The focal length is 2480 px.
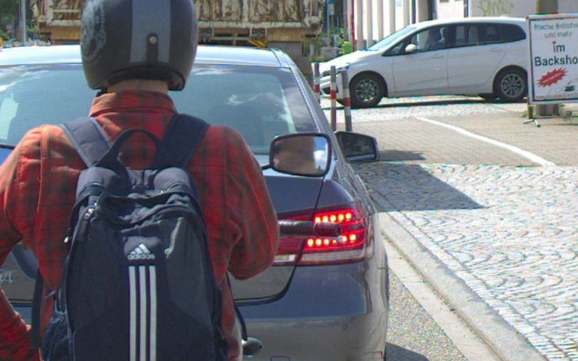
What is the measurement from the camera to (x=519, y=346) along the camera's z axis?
12.0m

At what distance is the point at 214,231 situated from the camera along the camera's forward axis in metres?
4.85

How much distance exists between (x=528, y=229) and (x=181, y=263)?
13713 millimetres

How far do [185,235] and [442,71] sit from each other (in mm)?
41797

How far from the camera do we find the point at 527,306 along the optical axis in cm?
1346

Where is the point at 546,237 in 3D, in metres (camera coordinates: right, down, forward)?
(1.81, 0.40, 17.47)

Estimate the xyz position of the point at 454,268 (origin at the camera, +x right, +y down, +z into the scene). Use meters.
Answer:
(1.04, 0.55, 15.73)

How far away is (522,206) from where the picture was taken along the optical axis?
66.9 feet

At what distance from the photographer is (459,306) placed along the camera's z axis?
45.7ft

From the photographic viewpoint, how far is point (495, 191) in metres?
22.2

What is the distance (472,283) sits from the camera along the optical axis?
585 inches

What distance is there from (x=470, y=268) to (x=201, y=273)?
36.4 ft

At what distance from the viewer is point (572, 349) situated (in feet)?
38.5

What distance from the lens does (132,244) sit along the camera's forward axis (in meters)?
4.67

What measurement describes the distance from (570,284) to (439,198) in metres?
7.20

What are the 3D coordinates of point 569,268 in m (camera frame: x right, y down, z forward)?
(1.73, 0.54, 15.30)

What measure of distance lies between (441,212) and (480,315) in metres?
6.74

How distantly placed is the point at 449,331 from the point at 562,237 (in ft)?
15.9
